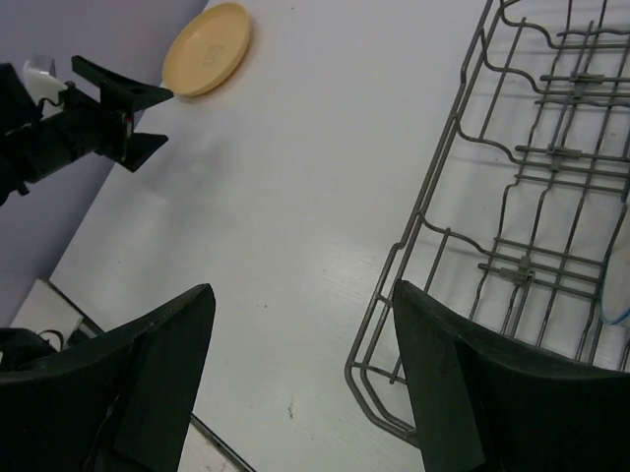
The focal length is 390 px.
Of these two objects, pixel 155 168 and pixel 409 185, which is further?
pixel 155 168

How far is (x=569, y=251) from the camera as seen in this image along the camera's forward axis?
0.342 m

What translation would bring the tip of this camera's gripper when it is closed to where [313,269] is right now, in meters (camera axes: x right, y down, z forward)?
(0.001, 0.018, 0.311)

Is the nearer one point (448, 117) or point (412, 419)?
point (412, 419)

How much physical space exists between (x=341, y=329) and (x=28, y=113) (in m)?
0.409

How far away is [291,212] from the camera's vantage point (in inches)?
19.85

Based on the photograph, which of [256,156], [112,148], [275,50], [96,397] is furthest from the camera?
[275,50]

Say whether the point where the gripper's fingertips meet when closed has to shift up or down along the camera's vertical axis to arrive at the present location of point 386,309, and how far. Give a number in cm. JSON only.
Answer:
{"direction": "down", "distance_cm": 5.3}

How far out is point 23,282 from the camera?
2.349ft

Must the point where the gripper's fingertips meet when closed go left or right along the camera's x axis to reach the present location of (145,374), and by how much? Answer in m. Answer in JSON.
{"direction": "left", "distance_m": 0.034}

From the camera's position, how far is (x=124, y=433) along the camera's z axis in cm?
8.0

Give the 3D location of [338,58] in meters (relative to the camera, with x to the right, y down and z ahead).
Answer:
(0.031, -0.260, 0.559)

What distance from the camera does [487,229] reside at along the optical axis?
38.4cm

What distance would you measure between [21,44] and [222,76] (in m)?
0.316

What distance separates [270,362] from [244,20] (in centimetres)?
58.8

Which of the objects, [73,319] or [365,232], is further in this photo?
[73,319]

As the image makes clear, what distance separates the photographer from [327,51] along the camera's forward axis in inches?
22.63

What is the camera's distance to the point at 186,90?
0.696m

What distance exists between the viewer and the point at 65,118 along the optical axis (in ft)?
1.486

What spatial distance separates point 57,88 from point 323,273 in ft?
1.312

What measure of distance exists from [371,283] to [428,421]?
318 mm

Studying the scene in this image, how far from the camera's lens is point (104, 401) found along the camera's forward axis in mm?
73

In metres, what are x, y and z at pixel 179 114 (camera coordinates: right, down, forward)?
(-0.249, -0.225, 0.701)

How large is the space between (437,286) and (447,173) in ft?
0.416

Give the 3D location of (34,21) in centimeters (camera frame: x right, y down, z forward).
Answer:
(-45.1, -34.9, 61.6)

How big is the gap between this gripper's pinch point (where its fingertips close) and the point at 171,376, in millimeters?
59

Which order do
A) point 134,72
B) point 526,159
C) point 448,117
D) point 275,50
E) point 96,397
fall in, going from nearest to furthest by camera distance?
point 96,397, point 526,159, point 448,117, point 275,50, point 134,72
